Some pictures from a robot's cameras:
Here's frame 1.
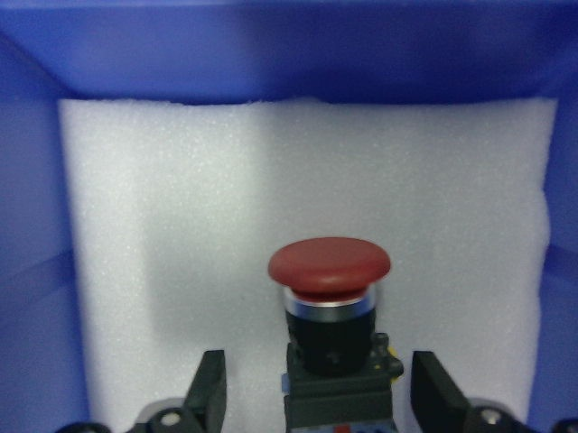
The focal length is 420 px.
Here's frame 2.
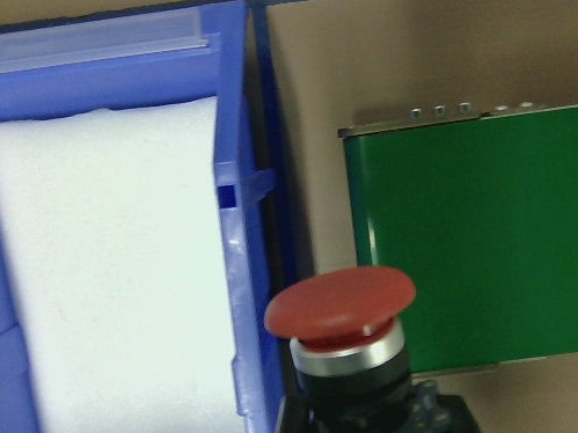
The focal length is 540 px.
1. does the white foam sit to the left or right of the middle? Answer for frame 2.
left
